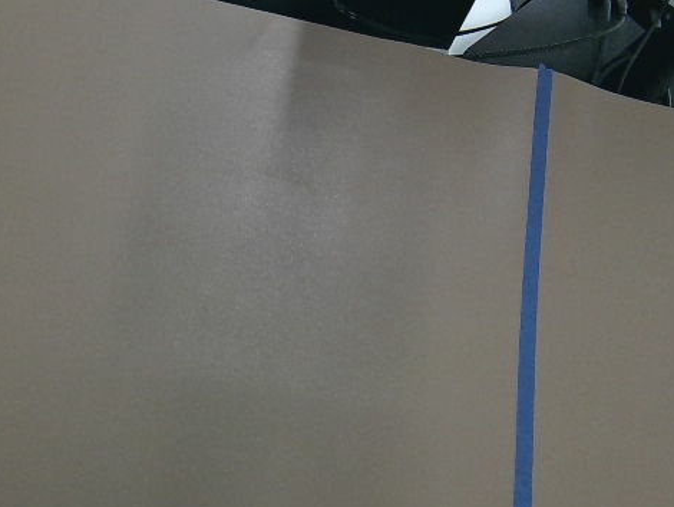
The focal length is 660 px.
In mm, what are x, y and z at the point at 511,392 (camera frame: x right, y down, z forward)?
(96, 77, 368)

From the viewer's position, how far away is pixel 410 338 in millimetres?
368

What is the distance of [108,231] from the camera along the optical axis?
357 mm

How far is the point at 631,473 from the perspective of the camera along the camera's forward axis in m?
0.365

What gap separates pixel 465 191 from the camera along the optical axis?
40.8 cm

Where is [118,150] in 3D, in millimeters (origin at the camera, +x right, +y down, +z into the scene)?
(-125, -59, 375)

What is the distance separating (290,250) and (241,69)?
0.123m

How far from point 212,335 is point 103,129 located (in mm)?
137

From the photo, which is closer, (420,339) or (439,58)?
(420,339)

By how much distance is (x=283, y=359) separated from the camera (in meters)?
0.351

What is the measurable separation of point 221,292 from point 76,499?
12.2cm

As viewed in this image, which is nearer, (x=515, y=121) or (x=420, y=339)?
(x=420, y=339)

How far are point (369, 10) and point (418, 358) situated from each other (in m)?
0.302

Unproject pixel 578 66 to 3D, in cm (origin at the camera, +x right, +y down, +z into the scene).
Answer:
(19.7, -15.2, 54.6)

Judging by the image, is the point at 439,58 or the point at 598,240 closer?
the point at 598,240

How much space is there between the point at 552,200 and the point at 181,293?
23.4cm

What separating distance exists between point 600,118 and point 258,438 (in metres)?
0.305

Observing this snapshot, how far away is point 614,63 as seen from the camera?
551 mm

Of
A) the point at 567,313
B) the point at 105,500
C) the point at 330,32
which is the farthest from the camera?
the point at 330,32

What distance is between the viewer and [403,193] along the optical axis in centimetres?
40.0

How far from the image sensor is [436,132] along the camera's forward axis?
420 mm

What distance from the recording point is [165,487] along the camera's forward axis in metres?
0.318

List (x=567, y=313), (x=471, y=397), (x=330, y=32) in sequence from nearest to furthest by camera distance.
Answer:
(x=471, y=397) → (x=567, y=313) → (x=330, y=32)
